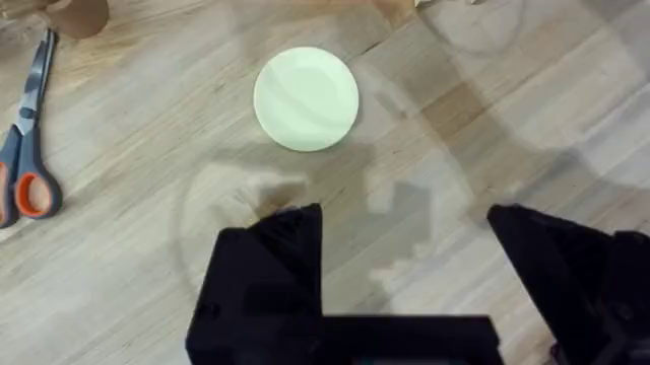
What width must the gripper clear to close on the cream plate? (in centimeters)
11.7 cm.
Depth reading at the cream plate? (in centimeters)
40.9 cm.
